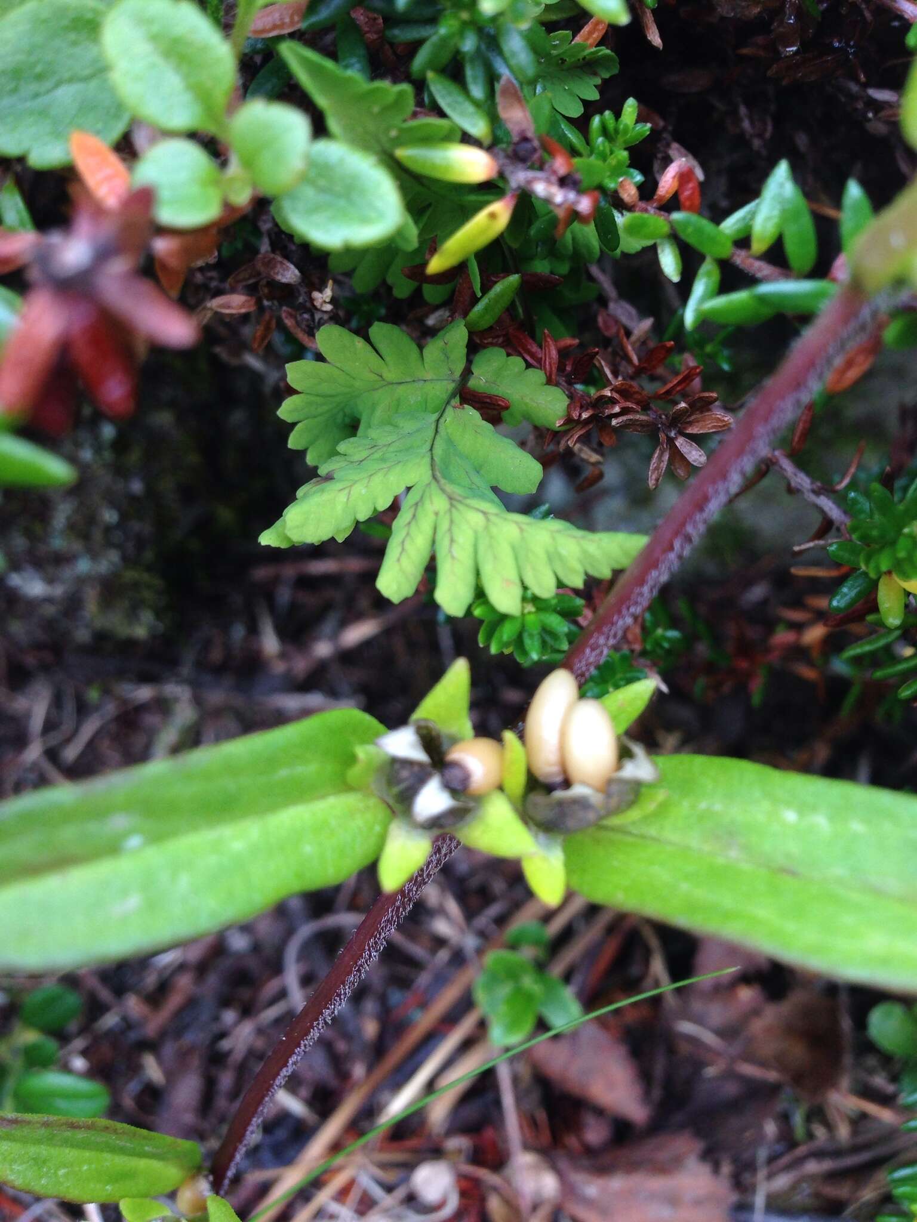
the cream-colored seed at x=549, y=725 depth value: 5.9 cm
measured distance the spot at pixel x=688, y=86 to the cream-colored seed at x=549, y=725: 4.4 cm
farther from lens, the small glossy leaf at x=341, y=199 or the spot at pixel x=688, y=86: The spot at pixel x=688, y=86
viewer distance to the reddish plant stem at x=725, y=473: 6.0 cm
